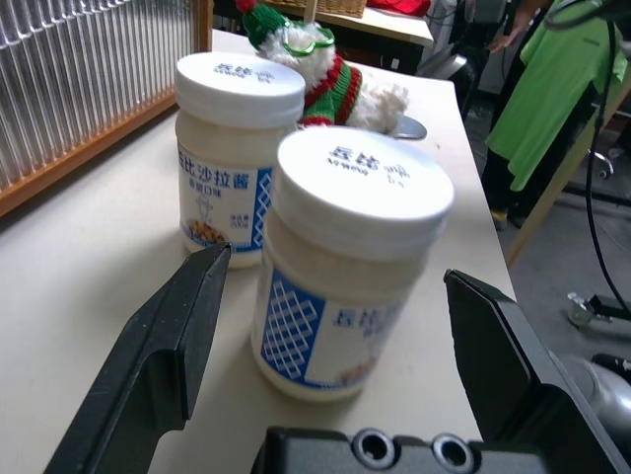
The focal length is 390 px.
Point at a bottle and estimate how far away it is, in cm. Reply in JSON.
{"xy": [362, 201], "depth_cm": 12.1}
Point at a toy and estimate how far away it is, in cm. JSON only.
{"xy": [345, 96], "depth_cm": 33.7}
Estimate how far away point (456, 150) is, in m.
0.47
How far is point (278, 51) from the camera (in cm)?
29.2
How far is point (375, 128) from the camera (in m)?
0.37
